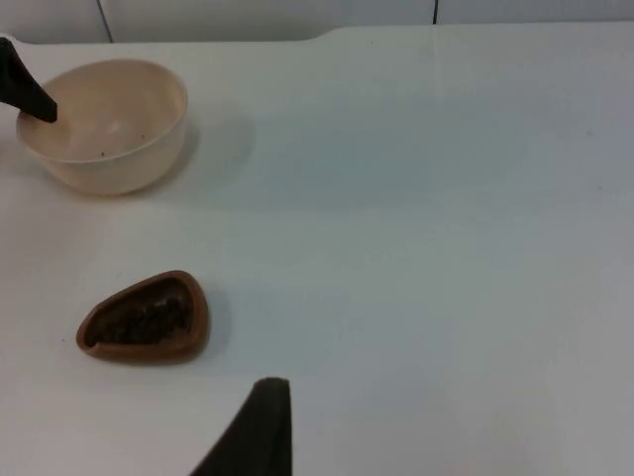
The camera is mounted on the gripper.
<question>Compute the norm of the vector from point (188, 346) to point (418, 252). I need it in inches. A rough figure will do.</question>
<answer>8 inches.</answer>
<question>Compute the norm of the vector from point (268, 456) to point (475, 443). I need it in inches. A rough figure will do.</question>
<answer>13 inches.</answer>
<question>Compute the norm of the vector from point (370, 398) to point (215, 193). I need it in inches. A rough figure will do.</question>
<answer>10 inches.</answer>
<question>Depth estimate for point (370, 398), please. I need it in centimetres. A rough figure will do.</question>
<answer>42 centimetres.</answer>
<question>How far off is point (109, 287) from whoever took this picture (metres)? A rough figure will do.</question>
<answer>0.49 metres.</answer>
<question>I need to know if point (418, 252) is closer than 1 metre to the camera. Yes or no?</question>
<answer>Yes.</answer>
